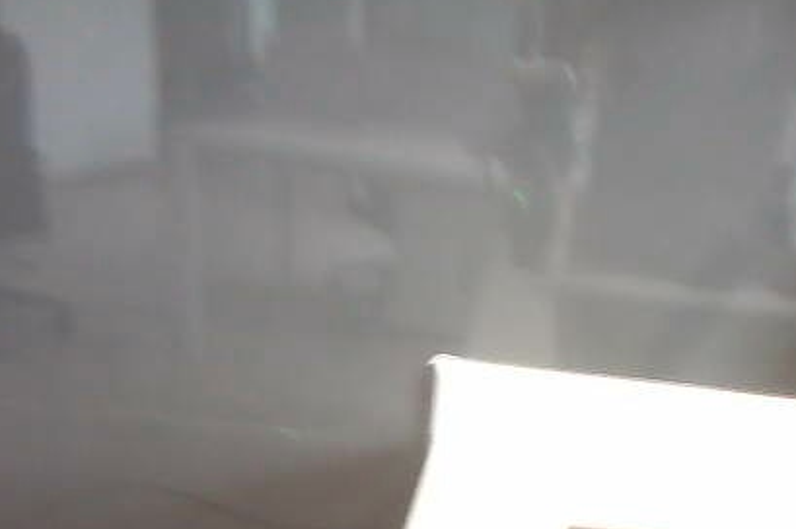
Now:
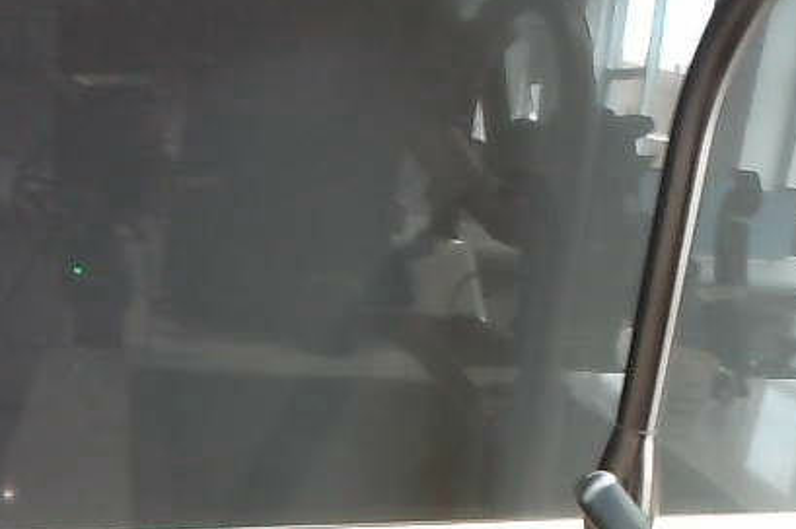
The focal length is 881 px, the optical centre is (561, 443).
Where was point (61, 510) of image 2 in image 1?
[518, 348]
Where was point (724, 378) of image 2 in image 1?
out of view
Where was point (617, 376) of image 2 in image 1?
out of view
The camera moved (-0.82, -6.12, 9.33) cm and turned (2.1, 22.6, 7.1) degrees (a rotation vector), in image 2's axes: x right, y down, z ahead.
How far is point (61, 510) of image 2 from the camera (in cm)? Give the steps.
Match in image 1: (518, 348)
Lens distortion: small
Corrected for the turn = (518, 348) rotated by (-2.1, -22.6, -7.1) degrees = (133, 402)
Parallax in y = 402 − 510 = -108 px
Pixels from centre = 402 − 443 = -41 px
Depth = (focal length × move down − pixels from centre × move ahead) ÷ parallax = (881 × (-6.12) − (-41) × 9.33) ÷ (-108) = (-5391.72 − (-382.53)) ÷ (-108) = -5009.19 ÷ (-108) = 46.4 cm
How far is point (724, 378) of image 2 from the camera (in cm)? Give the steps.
Match in image 1: out of view, so can't triangulate
Depth by eye ≈ 61.3 cm
